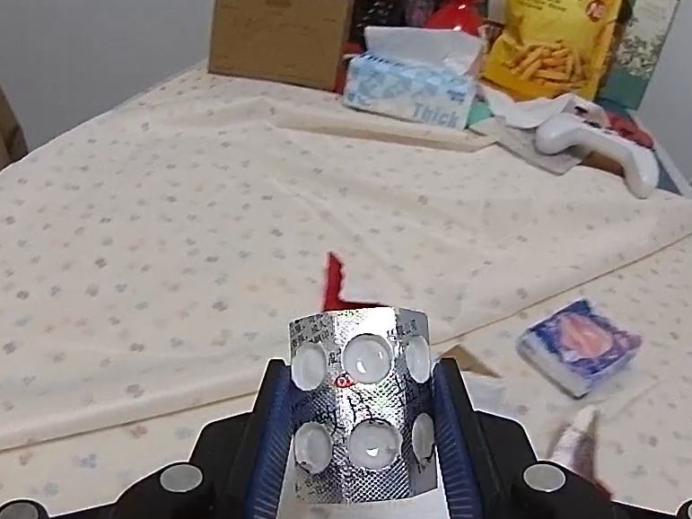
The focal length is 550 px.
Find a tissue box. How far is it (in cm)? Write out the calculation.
Position in the image: (411, 92)
Edges: (347, 80), (472, 103)
Apparent size = √((472 - 347)² + (103 - 80)²) = 127 px
True size ≈ 13.8 cm
Distance = focal length × true size / apparent size = 550 × 13.8 / 127 = 59.8 cm
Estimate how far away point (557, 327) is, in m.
0.324
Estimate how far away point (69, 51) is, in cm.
122.2
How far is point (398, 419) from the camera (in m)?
0.111
